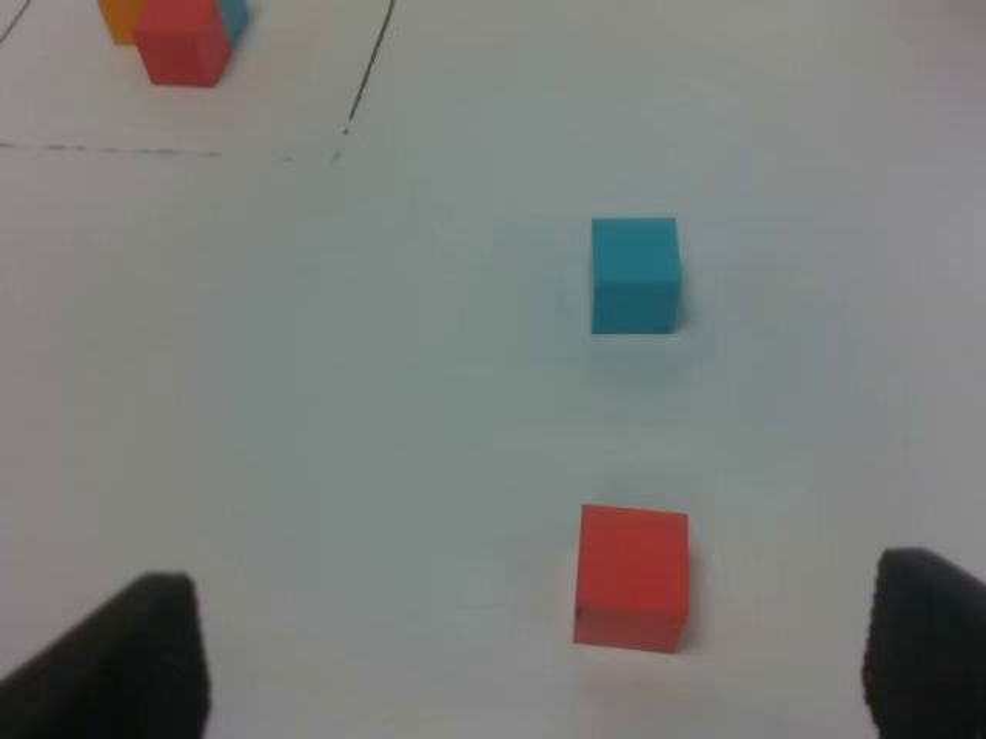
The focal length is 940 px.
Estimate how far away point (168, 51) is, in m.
0.55
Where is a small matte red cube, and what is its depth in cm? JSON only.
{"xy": [632, 591], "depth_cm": 33.0}
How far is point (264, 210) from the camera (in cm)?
49.6
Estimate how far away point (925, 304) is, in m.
0.46
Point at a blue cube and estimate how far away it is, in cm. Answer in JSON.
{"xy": [635, 250], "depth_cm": 43.4}
